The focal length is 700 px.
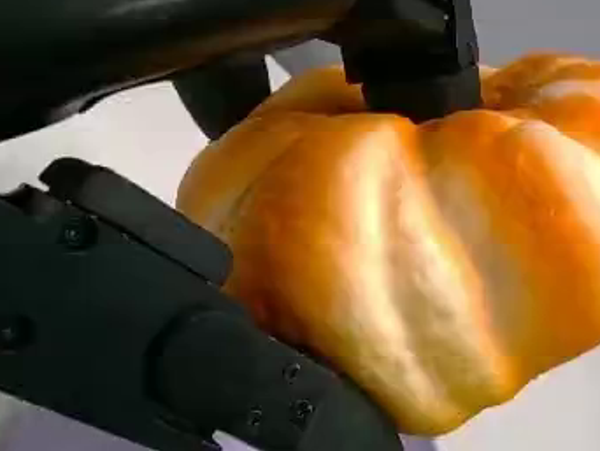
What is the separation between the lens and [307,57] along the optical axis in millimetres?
416

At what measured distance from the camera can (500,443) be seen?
0.366 m

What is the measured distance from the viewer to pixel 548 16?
13.85 inches

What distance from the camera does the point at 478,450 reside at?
0.351 metres

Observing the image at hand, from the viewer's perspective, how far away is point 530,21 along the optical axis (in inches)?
14.00
